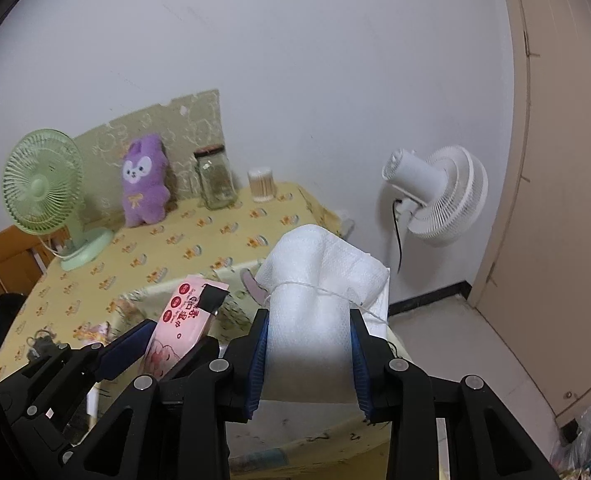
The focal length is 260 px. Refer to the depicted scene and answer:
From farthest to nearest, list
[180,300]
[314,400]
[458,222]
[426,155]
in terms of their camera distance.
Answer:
[426,155], [458,222], [180,300], [314,400]

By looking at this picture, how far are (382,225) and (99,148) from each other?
921 millimetres

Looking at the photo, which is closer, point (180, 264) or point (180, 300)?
point (180, 300)

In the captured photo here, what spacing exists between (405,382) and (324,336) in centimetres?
3.9

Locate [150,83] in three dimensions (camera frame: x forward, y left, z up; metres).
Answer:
(0.482, 0.373, 0.402)

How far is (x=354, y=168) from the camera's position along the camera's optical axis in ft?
2.336

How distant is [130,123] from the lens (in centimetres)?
52.0

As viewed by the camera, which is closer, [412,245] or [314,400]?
[314,400]

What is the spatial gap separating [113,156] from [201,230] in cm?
38.7

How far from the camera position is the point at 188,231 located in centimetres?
49.6

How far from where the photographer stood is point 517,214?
739mm

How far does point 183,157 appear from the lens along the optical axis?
60.6 cm

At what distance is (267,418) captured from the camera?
0.558 ft

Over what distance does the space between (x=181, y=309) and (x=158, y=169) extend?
1.695ft

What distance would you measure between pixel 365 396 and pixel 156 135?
2.247 feet

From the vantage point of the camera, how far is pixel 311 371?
0.089 meters

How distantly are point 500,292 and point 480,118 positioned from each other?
2.553 ft

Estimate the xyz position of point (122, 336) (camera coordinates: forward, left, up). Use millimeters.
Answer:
(117, 103, -55)

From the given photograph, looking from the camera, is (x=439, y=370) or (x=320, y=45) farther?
(x=439, y=370)

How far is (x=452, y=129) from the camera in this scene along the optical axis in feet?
2.244

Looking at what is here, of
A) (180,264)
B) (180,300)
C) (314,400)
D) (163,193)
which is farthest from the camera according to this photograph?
(163,193)

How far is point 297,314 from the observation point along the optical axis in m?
0.099

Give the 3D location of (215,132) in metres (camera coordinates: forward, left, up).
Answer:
(0.595, 0.206, 0.276)
